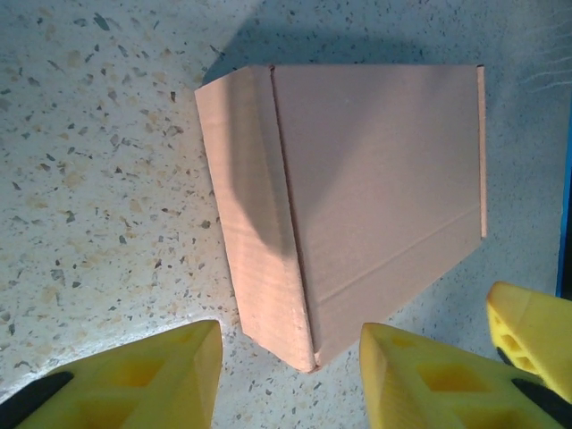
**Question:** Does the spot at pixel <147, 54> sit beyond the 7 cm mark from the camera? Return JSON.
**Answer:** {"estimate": true}

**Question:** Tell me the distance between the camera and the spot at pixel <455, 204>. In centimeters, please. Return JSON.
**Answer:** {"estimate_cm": 17.8}

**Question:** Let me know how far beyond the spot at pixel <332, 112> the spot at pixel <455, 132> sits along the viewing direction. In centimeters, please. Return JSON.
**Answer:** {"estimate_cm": 5.9}

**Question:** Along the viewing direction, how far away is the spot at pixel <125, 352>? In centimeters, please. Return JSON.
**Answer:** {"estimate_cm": 7.2}

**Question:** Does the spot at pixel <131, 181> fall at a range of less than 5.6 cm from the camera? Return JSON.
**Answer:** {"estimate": false}

